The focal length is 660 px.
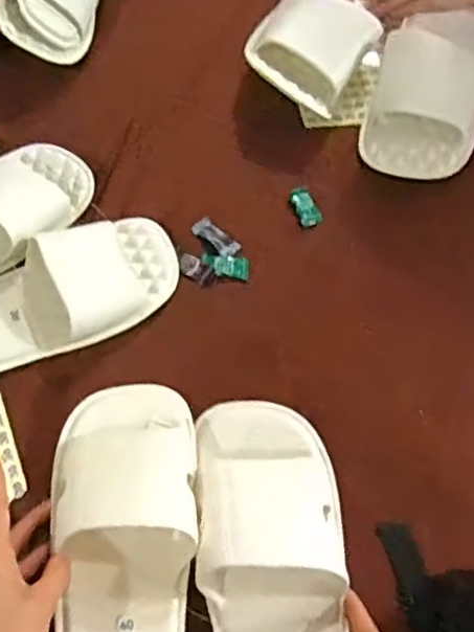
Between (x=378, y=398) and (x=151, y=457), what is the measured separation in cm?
20.7

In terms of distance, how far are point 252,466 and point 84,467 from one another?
13.0 cm

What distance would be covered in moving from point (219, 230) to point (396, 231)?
0.567 feet

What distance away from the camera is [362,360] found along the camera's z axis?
60.6 centimetres

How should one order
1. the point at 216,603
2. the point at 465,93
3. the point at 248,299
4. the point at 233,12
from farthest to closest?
the point at 233,12
the point at 465,93
the point at 248,299
the point at 216,603

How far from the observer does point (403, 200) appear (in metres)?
0.689

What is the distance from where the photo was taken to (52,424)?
1.812 feet

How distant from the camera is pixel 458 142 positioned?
69.5 cm

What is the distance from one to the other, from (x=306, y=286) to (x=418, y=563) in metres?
0.255

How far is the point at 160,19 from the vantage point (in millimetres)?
755

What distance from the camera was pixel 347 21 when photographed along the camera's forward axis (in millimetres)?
683

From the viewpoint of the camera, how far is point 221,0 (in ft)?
2.534

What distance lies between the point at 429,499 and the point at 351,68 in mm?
425

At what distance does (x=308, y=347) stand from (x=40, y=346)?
238 mm

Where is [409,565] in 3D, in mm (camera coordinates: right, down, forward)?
(137, 201, 542)

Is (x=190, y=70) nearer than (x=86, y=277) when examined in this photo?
No

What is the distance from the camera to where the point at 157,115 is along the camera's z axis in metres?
0.705

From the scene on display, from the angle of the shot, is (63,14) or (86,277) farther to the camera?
(63,14)

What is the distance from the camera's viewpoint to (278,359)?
0.601 meters

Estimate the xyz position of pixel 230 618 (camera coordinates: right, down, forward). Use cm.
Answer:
(-0.5, 22.8, 49.1)

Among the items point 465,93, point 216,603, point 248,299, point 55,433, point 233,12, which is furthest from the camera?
point 233,12

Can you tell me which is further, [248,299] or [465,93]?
[465,93]

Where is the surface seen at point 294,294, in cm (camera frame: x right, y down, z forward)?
(5.2, -1.9, 62.5)
